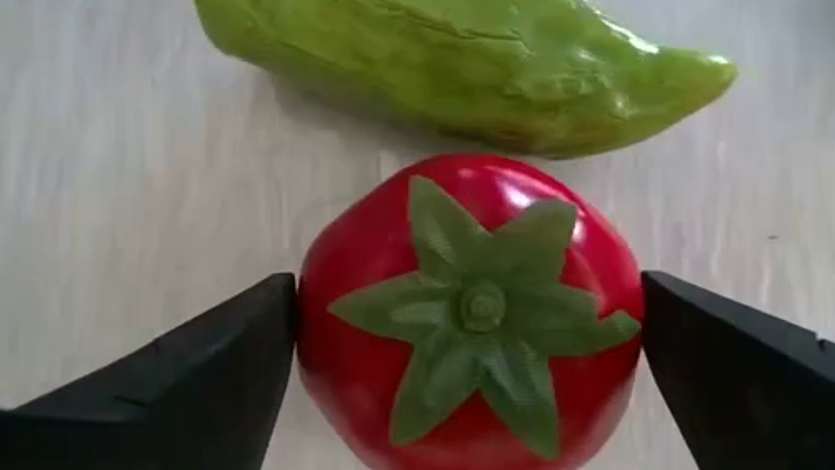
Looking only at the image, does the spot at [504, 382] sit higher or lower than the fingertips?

lower

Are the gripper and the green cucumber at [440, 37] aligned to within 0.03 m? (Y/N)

N

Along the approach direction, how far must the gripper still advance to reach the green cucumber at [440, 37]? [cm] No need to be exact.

3

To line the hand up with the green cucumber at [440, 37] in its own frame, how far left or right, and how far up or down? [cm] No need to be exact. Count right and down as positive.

(-1, -5)

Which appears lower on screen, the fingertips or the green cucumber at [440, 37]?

the fingertips

